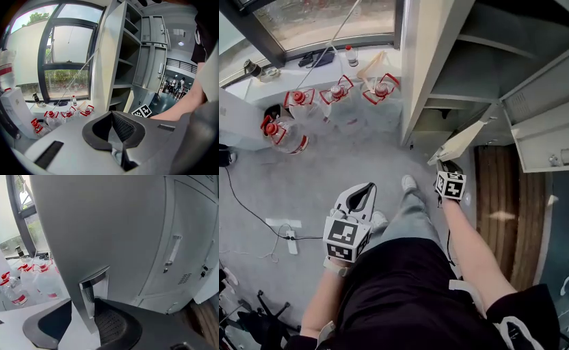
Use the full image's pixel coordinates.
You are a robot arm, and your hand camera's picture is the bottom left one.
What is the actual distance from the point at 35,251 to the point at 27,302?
799 millimetres

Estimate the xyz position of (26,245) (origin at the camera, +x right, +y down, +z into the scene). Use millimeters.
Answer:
(-1181, -250, 741)

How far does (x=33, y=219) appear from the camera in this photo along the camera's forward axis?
26.69 inches

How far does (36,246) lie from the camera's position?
913 millimetres

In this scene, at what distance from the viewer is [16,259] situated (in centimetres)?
82.2

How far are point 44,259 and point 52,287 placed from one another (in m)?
0.524

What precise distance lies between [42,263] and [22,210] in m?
0.864

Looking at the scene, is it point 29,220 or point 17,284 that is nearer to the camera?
point 17,284

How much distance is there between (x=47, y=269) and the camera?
0.559 m

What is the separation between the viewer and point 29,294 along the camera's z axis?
0.589 metres

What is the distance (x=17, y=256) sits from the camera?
0.838 meters

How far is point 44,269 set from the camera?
0.546 meters

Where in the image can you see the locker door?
[97,202]

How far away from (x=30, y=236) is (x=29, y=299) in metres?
0.919

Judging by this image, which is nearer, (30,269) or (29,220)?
(30,269)

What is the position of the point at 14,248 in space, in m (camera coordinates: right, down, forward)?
(-1.709, -0.251, 0.801)

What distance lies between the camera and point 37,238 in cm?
84.5
